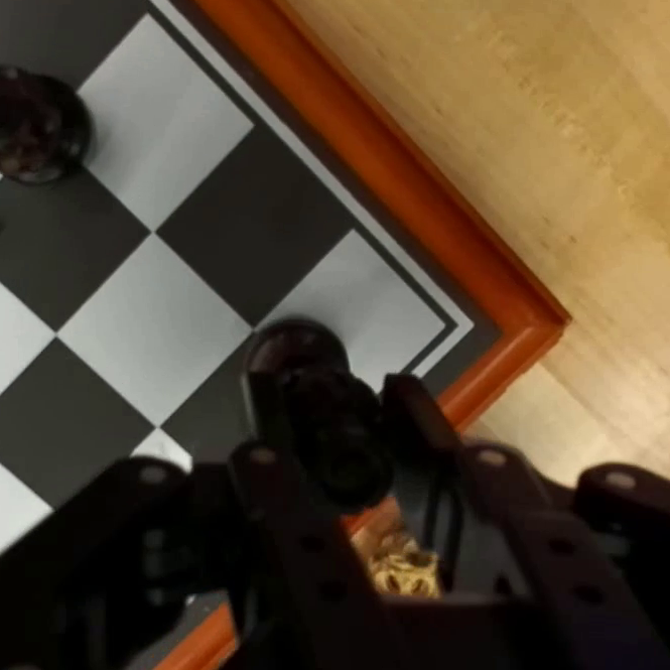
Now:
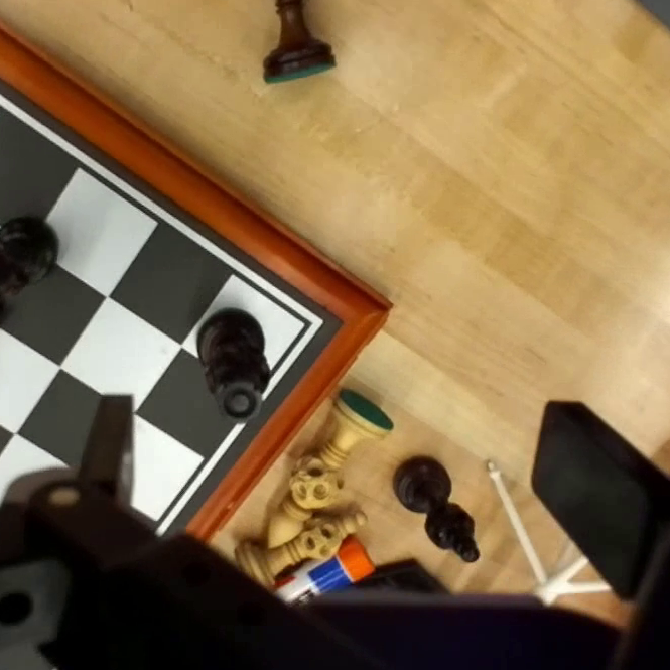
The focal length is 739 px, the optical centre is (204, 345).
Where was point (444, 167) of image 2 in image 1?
[667, 130]
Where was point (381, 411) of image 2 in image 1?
hidden
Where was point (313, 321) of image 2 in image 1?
[459, 322]
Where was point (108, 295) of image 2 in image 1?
[154, 230]
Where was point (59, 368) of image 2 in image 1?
[55, 335]
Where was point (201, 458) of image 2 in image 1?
hidden
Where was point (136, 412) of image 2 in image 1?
[162, 425]
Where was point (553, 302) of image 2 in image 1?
out of view
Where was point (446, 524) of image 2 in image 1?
hidden
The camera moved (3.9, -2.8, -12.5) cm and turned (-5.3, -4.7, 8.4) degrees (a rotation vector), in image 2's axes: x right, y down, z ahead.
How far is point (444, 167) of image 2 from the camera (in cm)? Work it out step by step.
Match in image 1: (667, 130)
Lens distortion: small
With the camera's turn undone = (667, 130) rotated by (5.3, 4.7, -8.4) degrees = (730, -39)
Disparity in x = 730 - 444 = 286 px
Pixels from centre = 730 - 204 = 526 px
Depth = (focal length * move right - pixels from centre * move ahead) / disparity = (739 * 3.9 - 526 * (-12.5)) / 286 = (2882.1 - (-6575)) / 286 = 9457.1 / 286 = 33.1 cm
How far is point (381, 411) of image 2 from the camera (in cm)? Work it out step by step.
Match in image 1: hidden, so can't triangulate
Estimated depth ~ 35.7 cm
